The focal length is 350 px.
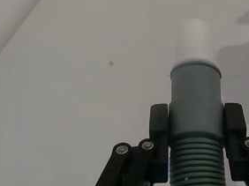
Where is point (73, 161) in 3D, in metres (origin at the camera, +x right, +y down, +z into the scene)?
(-0.045, 0.063, 0.332)

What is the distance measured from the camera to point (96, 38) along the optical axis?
1.440 ft

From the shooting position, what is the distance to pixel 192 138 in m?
0.150

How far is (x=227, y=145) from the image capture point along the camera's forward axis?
0.489 feet

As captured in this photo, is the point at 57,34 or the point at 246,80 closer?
the point at 246,80

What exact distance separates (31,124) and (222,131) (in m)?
0.271

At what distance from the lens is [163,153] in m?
0.148

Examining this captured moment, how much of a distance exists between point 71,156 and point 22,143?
63 mm

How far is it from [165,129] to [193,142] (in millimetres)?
14

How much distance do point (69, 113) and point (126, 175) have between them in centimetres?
24.2

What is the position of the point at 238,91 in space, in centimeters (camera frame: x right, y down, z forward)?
(10.5, -0.1, 31.0)

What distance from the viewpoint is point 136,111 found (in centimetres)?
34.0

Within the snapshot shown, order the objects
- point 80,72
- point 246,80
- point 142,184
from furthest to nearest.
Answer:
1. point 80,72
2. point 246,80
3. point 142,184

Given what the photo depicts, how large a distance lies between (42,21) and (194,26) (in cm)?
36.6

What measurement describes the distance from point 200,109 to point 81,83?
0.255 meters

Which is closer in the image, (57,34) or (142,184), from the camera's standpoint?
(142,184)

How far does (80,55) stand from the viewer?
42.9cm

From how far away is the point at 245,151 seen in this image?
140 mm

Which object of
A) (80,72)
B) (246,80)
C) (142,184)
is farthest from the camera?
(80,72)

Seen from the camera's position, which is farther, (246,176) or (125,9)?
(125,9)

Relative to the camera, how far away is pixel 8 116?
0.407 meters

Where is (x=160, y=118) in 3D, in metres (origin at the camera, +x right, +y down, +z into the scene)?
(0.017, 0.012, 0.158)

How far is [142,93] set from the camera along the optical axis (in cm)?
35.2
